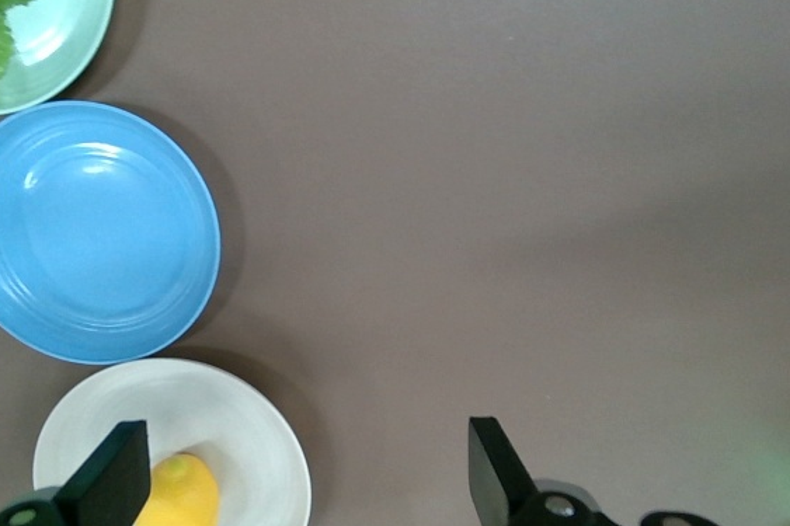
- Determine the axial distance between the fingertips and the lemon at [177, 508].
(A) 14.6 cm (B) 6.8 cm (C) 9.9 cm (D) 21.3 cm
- D
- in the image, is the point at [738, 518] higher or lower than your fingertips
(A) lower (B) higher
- A
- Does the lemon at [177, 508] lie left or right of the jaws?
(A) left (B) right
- A
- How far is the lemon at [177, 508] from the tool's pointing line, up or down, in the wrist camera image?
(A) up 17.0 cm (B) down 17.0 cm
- B
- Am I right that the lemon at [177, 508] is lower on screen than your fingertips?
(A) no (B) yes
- B
